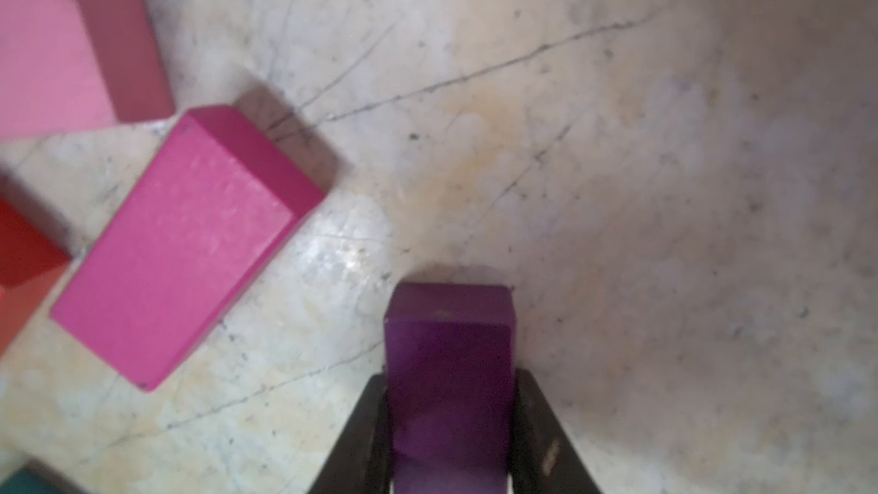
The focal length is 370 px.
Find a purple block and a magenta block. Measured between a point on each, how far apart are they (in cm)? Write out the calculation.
Purple block: pixel (449, 354), depth: about 8.0 cm
Magenta block: pixel (187, 242), depth: about 7.8 cm
Gap across the image: about 6.1 cm
Depth gap = 8.0 - 7.8 = 0.2 cm
Total distance = sqrt(gap across the image^2 + depth gap^2) = sqrt(6.1^2 + 0.2^2) = 6.1 cm
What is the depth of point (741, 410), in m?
0.098
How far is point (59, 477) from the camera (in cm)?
11.4
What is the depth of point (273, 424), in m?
0.106
